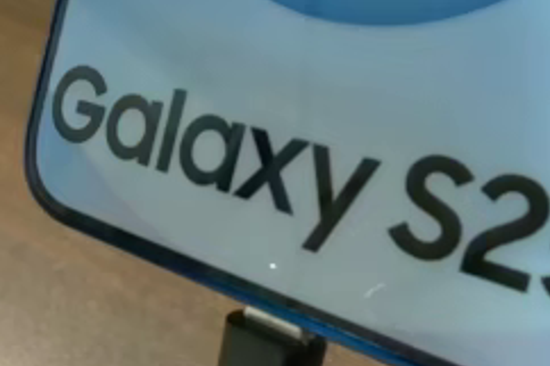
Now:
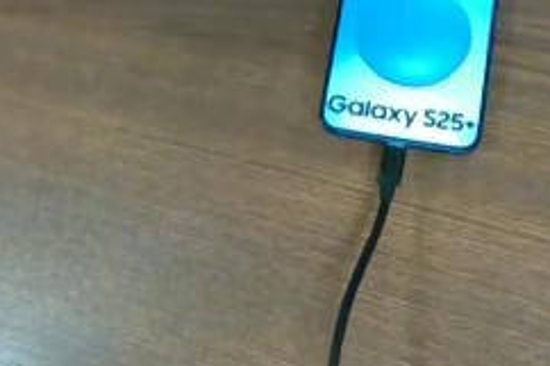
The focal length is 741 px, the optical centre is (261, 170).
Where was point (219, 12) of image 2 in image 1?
hidden
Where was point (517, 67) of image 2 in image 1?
out of view
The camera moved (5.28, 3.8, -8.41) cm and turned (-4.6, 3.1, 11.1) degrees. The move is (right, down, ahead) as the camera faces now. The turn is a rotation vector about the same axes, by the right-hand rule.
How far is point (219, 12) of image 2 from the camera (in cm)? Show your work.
Match in image 1: hidden, so can't triangulate
Depth ≈ 42.1 cm
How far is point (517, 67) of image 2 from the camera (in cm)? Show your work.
Match in image 1: out of view, so can't triangulate
Depth ≈ 35.4 cm
